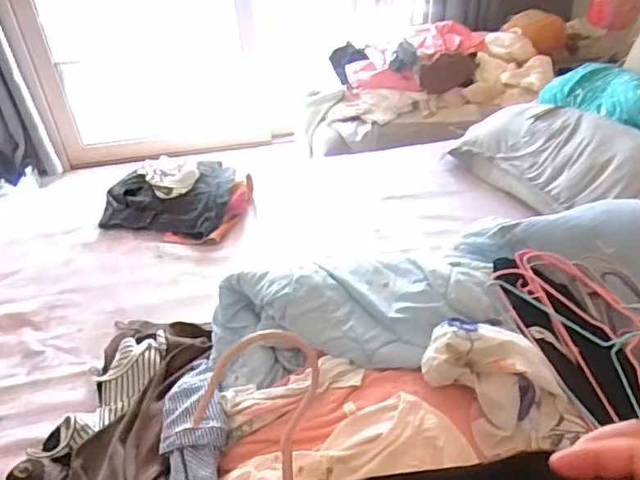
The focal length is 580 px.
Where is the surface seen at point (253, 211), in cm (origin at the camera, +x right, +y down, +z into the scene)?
(-18.4, -7.9, 164.1)

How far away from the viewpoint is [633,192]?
1355 mm

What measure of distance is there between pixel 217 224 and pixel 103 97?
128.8cm

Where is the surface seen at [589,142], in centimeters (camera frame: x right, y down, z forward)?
(71.1, -25.9, 148.8)

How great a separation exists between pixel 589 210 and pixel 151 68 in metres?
2.030

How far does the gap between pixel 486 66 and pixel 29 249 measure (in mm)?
1627

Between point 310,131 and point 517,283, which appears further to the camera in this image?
point 310,131

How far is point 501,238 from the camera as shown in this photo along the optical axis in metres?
1.096

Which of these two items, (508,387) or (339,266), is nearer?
(508,387)

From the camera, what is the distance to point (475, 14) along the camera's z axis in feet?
8.074

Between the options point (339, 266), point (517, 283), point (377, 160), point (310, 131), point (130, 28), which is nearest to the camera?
point (517, 283)

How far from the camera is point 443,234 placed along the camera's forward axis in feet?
4.969

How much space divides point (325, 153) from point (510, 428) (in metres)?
1.370

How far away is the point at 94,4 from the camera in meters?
2.380

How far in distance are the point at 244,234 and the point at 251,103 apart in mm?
1326

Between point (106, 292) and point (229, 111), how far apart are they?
1504mm

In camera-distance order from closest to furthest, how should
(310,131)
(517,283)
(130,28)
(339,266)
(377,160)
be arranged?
(517,283) < (339,266) < (377,160) < (310,131) < (130,28)

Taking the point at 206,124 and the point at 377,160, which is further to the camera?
the point at 206,124

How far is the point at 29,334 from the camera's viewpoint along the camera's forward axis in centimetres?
131.0

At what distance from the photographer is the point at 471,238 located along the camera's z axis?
3.819 feet

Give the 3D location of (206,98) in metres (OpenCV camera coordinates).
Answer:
(-0.508, -0.639, 2.671)

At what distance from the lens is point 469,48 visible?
2.208 meters

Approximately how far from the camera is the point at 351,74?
217.5 centimetres
